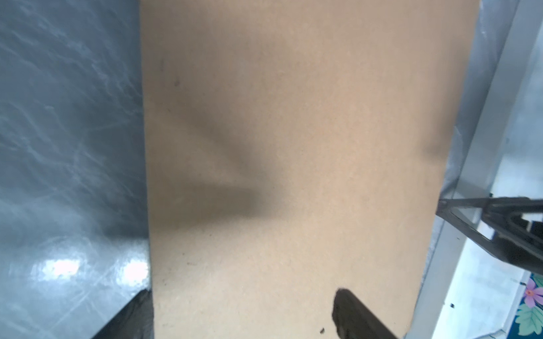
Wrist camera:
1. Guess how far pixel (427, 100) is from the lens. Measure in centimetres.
~21.2 cm
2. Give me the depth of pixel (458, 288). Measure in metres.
~0.301 m
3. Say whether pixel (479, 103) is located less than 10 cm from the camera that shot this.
no
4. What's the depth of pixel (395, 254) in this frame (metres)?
~0.236 m
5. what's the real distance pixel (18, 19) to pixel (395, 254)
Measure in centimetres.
~30.4 cm
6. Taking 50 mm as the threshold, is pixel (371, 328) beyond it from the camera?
yes
